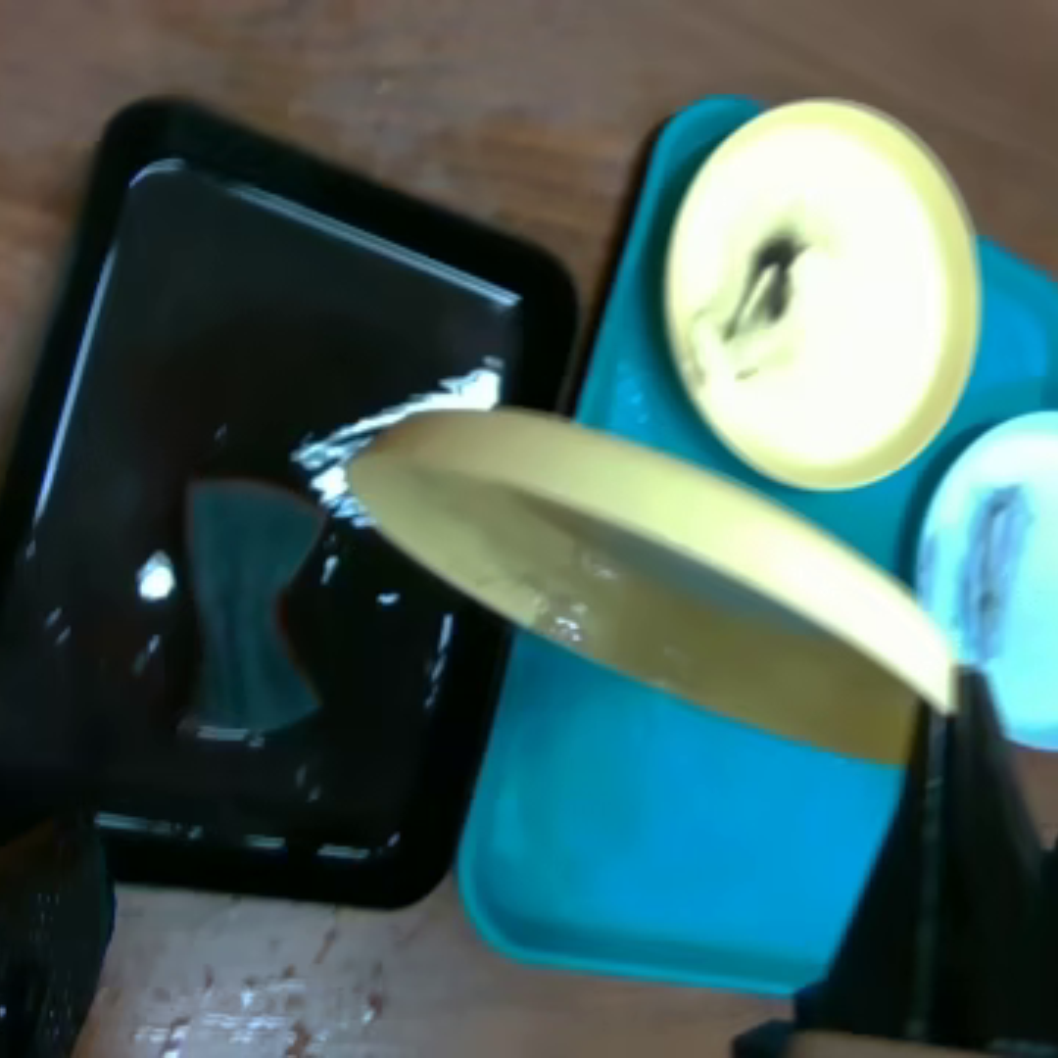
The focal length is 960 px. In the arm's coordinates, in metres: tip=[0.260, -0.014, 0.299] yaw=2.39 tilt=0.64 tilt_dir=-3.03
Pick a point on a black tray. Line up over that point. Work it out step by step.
Black tray: pixel (286, 298)
Spot straight below the gripper: (228, 625)
Gap right in the picture: about 0.020 m
Gap up in the picture: about 0.130 m
Picture right, in the arm's axes = (cos(yaw), sin(yaw)) = (cos(2.39), sin(2.39)) = (-0.731, 0.683)
Picture up, in the arm's axes = (-sin(yaw), cos(yaw)) = (-0.683, -0.731)
Move = gap right * picture right + gap up * picture up = 0.020 * (-0.731, 0.683) + 0.130 * (-0.683, -0.731) = (-0.103, -0.081) m
Goal = tip + move = (0.260, -0.014) + (-0.103, -0.081) = (0.157, -0.095) m
Distance to move = sqrt((-0.103)^2 + (-0.081)^2) = 0.131 m
Lined up to begin with (within 0.02 m)? 0.131 >= 0.02, so no
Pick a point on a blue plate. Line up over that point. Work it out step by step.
Blue plate: pixel (671, 839)
Spot straight below the gripper: (228, 625)
Gap right in the picture: about 0.202 m
Gap up in the picture: about -0.108 m
Picture right, in the arm's axes = (cos(yaw), sin(yaw)) = (cos(2.39), sin(2.39)) = (-0.731, 0.683)
Picture up, in the arm's axes = (-sin(yaw), cos(yaw)) = (-0.683, -0.731)
Move = gap right * picture right + gap up * picture up = 0.202 * (-0.731, 0.683) + (-0.108) * (-0.683, -0.731) = (-0.074, 0.217) m
Goal = tip + move = (0.260, -0.014) + (-0.074, 0.217) = (0.186, 0.203) m
Distance to move = sqrt((-0.074)^2 + 0.217^2) = 0.229 m
Lined up to begin with (within 0.02 m)? 0.229 >= 0.02, so no
